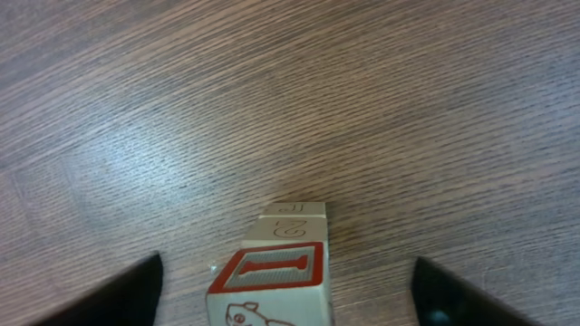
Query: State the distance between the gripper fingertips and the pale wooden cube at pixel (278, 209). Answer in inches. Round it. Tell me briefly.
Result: About 2 inches.
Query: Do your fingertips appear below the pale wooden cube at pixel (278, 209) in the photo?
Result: Yes.
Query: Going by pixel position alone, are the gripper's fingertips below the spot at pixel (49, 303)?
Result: No.
